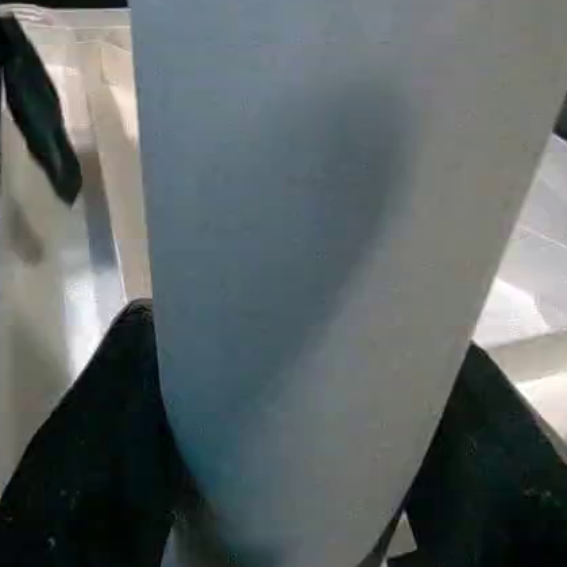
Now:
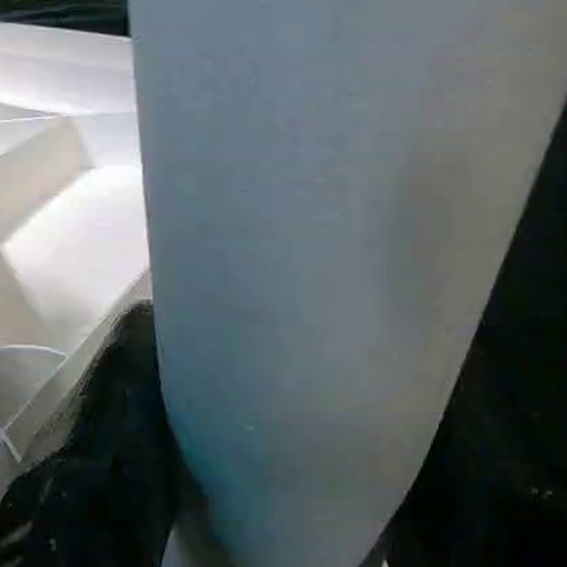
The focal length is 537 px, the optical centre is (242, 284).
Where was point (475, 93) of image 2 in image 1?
out of view
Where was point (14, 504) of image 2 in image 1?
on the gripper
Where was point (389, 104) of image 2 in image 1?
out of view
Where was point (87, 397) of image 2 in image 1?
on the gripper
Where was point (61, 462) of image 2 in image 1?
on the gripper
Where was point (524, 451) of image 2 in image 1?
on the gripper
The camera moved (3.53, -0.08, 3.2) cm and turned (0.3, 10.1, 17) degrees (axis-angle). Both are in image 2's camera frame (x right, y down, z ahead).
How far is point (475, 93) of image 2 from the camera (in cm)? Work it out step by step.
In image 1: out of view, so can't triangulate
Estimated depth ≈ 4.5 cm
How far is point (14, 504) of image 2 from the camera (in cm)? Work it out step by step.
In image 1: it moves with the camera, so can't triangulate
Estimated depth ≈ 5.5 cm
